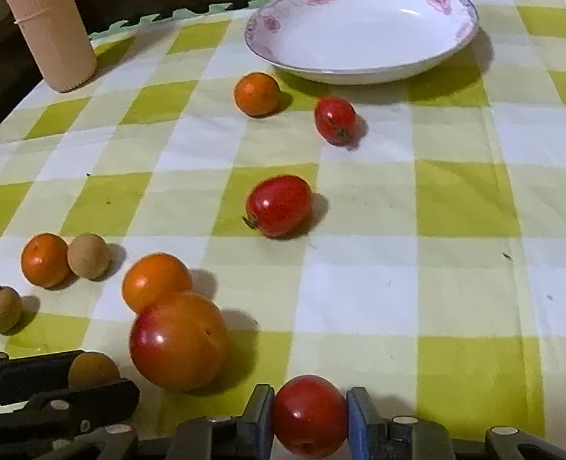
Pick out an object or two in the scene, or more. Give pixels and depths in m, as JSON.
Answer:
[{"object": "cherry tomato", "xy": [310, 416], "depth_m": 0.126}]

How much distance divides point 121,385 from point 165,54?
0.347 meters

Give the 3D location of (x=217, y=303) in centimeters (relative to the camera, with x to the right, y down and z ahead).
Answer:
(-3.3, 3.6, 22.5)

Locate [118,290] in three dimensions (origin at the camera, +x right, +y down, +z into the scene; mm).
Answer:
(-91, 32, 242)

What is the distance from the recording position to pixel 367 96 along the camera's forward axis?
31.3 centimetres

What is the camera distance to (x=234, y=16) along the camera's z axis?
0.446 metres

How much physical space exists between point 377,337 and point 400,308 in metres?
0.019

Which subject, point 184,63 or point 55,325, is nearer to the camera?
point 55,325

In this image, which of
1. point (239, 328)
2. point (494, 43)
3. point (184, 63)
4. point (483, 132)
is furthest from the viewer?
point (184, 63)

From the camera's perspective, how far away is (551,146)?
25.1 centimetres

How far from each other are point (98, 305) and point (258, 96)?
0.564 feet

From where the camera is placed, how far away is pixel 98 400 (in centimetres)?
16.2

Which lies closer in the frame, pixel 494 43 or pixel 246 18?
pixel 494 43

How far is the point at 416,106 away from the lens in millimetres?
297

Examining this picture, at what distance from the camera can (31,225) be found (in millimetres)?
294

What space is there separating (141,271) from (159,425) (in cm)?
7.3

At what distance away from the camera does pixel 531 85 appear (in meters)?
0.292

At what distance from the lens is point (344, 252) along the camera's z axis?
231 mm
